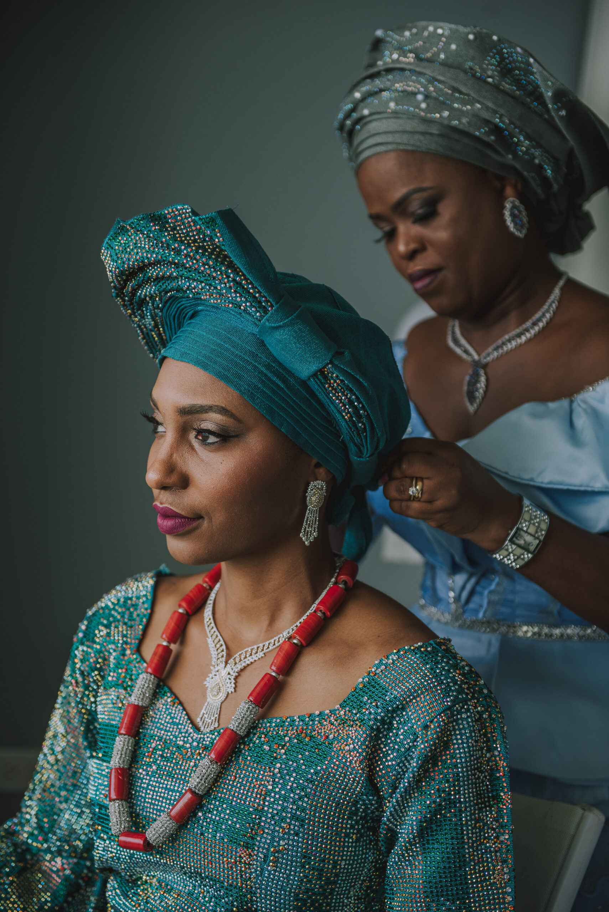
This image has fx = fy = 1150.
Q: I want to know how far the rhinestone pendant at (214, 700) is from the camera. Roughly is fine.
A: Approximately 96 cm.
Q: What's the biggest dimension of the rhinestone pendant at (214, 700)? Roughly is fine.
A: Approximately 5 cm.
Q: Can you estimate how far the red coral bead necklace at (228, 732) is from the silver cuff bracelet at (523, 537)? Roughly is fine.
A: Approximately 30 cm.
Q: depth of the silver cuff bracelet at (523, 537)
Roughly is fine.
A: Approximately 100 cm.
